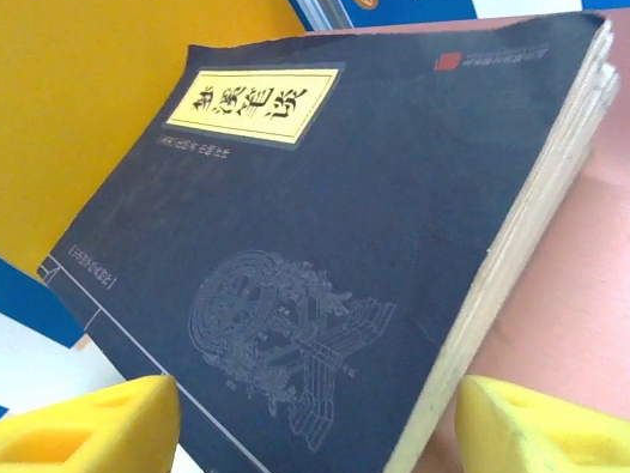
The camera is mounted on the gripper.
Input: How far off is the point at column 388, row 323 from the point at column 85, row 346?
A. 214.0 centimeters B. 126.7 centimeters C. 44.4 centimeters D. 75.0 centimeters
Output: D. 75.0 centimeters
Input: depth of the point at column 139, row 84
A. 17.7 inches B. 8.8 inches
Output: B. 8.8 inches
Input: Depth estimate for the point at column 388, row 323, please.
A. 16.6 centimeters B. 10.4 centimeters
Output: B. 10.4 centimeters
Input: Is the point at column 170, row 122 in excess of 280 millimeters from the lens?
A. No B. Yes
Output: A. No
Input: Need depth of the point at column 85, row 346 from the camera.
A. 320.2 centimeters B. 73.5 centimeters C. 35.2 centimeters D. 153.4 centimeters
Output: B. 73.5 centimeters
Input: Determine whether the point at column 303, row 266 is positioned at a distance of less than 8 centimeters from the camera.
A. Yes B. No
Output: B. No
